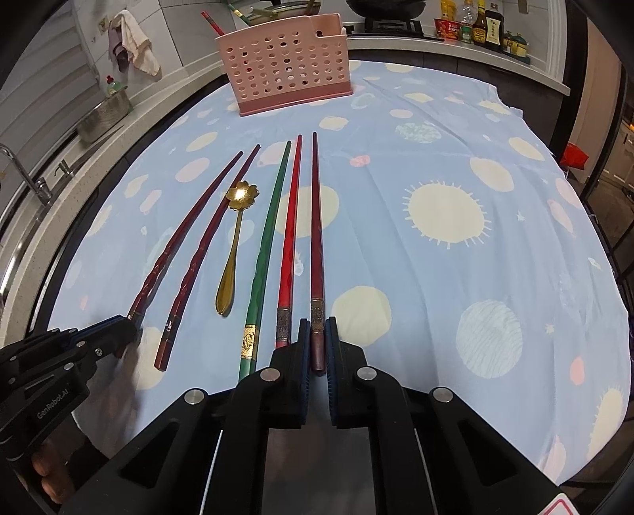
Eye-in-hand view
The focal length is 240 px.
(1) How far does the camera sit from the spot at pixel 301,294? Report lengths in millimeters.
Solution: Approximately 144 millimeters.
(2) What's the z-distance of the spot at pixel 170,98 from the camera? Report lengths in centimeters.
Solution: Approximately 42.8 centimeters.
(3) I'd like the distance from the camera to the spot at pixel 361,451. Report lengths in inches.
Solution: Approximately 3.6 inches.
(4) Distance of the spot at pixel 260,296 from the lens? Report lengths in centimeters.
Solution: Approximately 14.6 centimeters.
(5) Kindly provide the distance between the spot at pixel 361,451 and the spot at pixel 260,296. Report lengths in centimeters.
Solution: Approximately 10.5 centimeters.
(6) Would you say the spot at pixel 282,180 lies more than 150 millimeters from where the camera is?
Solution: Yep.
